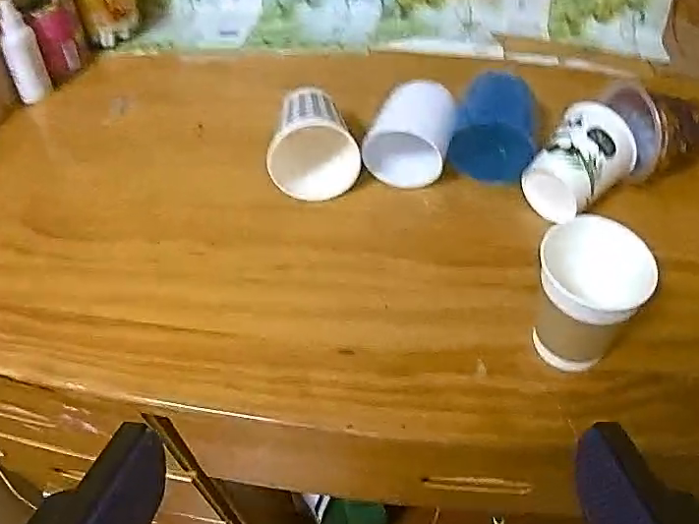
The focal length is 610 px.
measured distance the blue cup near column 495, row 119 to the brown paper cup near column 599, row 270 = 17 cm
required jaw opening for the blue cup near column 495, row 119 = 7 cm
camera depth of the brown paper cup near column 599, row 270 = 35 cm
